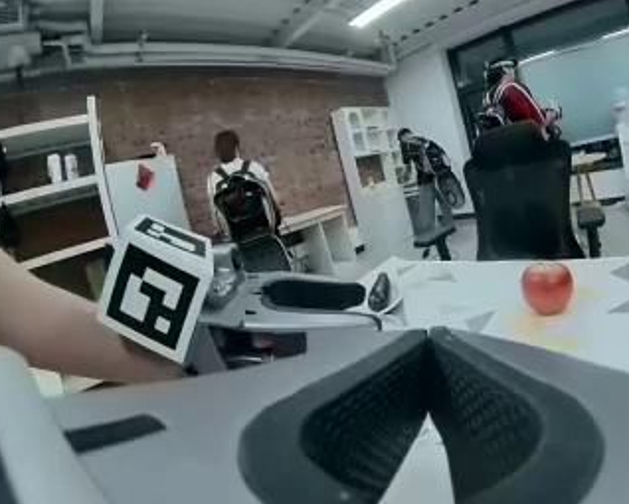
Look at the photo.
> Point (602, 93) and the red apple at (548, 285): distance?
3.75 meters
> Point (448, 80) and point (186, 281): distance?
4.35 meters
> Point (420, 246) and point (190, 153): distance?
2.70 meters
> Point (624, 358) and point (204, 85): distance?
3.63 meters
> If you measured from the camera, would the red apple at (548, 285) or point (190, 153) be closer?
the red apple at (548, 285)
> What's the distance from my viewpoint to point (420, 246)?
1.02 meters
